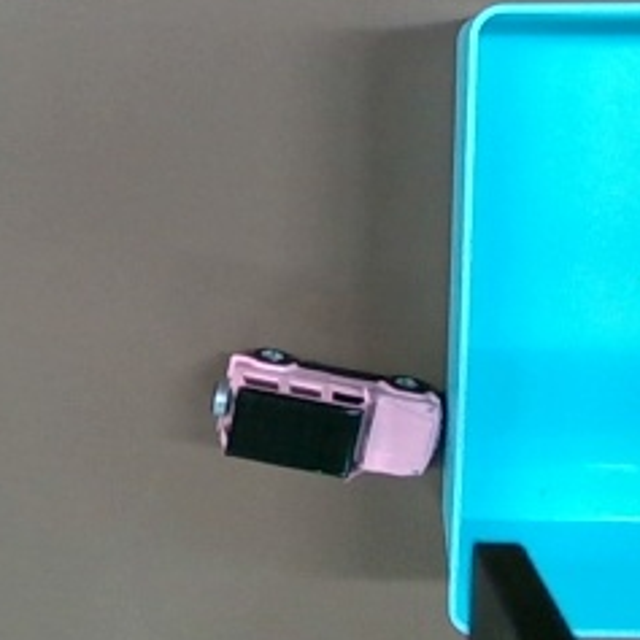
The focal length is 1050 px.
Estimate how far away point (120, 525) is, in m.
0.60
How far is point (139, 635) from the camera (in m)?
0.61
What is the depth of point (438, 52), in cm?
53.9
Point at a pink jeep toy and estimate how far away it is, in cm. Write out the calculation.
Position in the image: (284, 411)
Opposite edges: (315, 472), (336, 369)
Size in pixels = √((336 - 315)² + (472 - 369)²) = 105 px
Actual size ≈ 5.4 cm
Distance = focal length · actual size / size in pixels = 1050 · 5.4 / 105 = 54.0 cm
